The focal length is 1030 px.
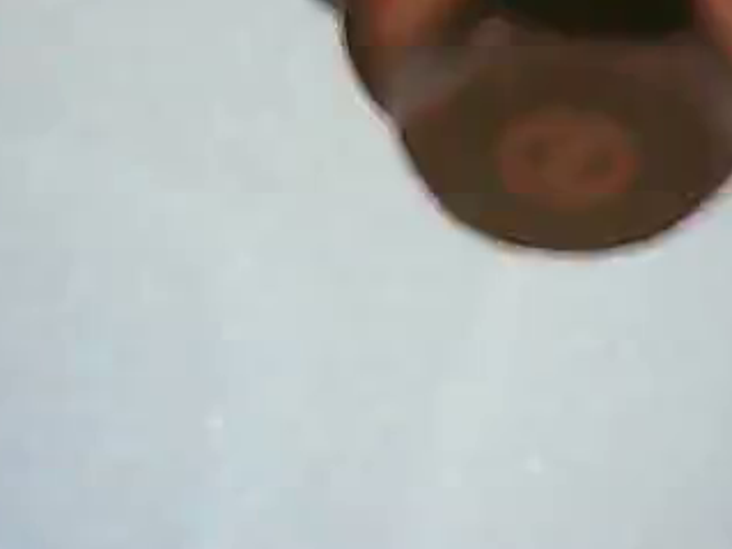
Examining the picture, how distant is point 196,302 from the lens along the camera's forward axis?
0.197 meters

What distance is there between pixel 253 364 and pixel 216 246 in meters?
0.024

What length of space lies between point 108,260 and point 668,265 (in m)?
0.105

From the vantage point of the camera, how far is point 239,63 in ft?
0.607

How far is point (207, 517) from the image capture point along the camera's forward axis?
209mm

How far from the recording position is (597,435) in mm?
205

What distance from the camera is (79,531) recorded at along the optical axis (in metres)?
0.209

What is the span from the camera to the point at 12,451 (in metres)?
0.204

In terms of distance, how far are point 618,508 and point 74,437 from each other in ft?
0.357

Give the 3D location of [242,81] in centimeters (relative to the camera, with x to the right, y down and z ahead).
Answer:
(-2.2, -3.5, 18.6)

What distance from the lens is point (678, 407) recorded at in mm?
204

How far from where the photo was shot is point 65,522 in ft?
0.684

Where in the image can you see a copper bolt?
(572, 60)

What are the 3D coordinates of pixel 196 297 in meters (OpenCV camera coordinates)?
(-0.033, 0.004, 0.197)
